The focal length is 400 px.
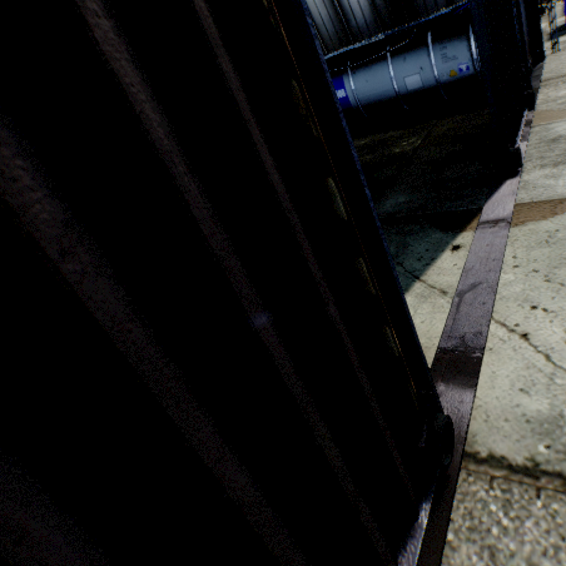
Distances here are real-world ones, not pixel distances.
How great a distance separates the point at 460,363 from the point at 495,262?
72.3 inches

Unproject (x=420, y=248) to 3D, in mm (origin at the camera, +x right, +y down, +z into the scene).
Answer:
(2257, -574, 6282)

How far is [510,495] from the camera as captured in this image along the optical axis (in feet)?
9.92

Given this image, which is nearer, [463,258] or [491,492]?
[491,492]

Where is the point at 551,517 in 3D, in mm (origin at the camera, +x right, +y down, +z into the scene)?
(1887, 1623, 2797)

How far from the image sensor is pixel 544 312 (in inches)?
165

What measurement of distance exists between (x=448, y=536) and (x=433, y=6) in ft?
56.9

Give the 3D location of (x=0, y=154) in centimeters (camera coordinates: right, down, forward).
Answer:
(-72, -34, 110)

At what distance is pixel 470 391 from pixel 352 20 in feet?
56.3

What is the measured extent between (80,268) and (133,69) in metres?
0.71

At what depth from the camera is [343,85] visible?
14434mm

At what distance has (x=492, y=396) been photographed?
370 cm

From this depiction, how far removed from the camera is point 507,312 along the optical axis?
4.41 metres

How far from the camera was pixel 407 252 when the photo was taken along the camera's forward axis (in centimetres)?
635

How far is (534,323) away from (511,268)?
1.09 metres

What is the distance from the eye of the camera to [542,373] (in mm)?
3640

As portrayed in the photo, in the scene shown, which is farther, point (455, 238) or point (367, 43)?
point (367, 43)

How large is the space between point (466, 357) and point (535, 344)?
0.70m

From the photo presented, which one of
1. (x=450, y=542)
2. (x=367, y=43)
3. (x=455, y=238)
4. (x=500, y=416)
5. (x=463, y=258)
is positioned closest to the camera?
(x=450, y=542)

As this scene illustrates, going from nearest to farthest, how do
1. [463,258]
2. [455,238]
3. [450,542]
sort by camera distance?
[450,542] < [463,258] < [455,238]

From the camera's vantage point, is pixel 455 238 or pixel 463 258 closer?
pixel 463 258

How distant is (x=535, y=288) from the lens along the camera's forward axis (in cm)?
451

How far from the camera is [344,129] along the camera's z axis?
2.25 metres
